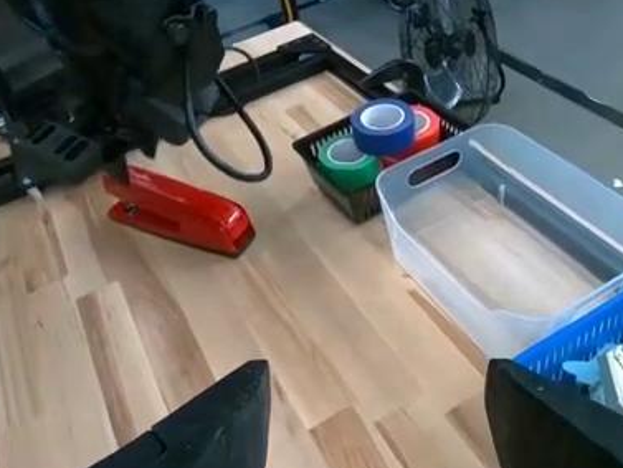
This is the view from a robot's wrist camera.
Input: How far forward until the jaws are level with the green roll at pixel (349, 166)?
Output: Close to 43.0 centimeters.
